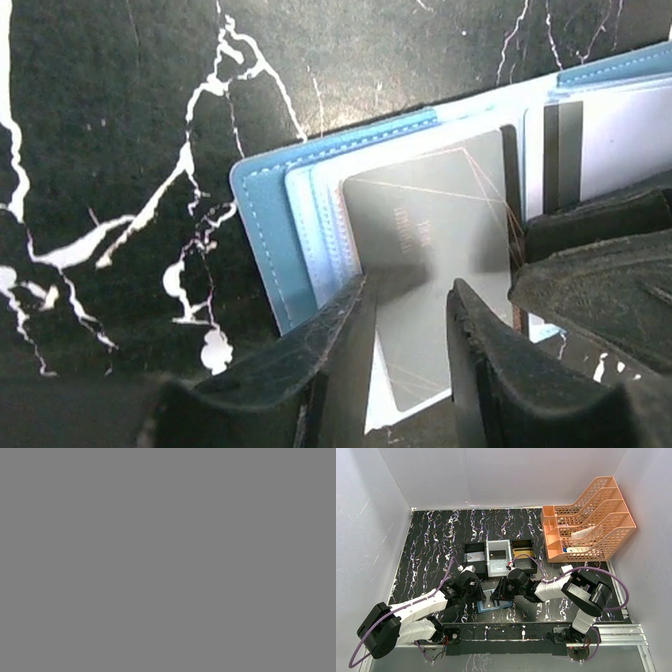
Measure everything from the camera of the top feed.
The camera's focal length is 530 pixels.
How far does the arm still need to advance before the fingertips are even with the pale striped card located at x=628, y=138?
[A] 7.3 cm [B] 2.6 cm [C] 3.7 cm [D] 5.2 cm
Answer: [D]
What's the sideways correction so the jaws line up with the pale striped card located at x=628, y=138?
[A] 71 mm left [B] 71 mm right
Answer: [B]
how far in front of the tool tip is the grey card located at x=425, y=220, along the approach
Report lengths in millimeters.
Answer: 18 mm
